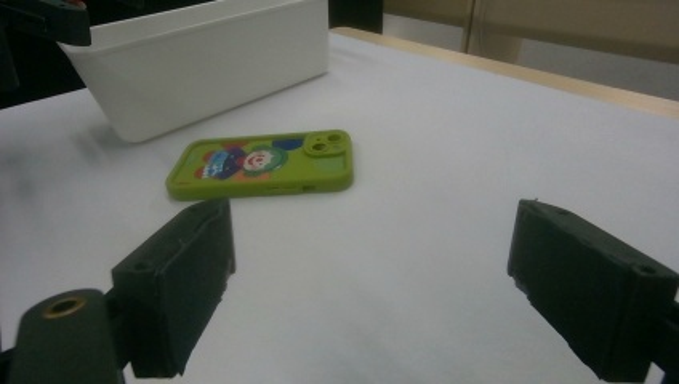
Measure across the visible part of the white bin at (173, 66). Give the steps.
Real span ≈ 25.7 cm
Edges: (90, 89), (326, 39)
Span in pixels = √((326 - 90)² + (89 - 39)²) = 241 px
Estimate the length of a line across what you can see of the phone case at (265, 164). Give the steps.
Real span ≈ 14.9 cm
Edges: (172, 170), (351, 159)
Span in pixels = √((351 - 172)² + (170 - 159)²) = 179 px
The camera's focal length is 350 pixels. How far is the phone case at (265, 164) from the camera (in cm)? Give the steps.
Distance from the camera = focal length · real span / span in pixels = 350 · 14.9 / 179 = 29.1 cm
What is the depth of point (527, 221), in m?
0.088
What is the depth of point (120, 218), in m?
0.266
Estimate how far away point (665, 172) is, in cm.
26.9
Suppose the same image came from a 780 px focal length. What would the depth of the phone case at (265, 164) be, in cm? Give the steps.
Distance from the camera = focal length · real span / span in pixels = 780 · 14.9 / 179 = 64.9 cm
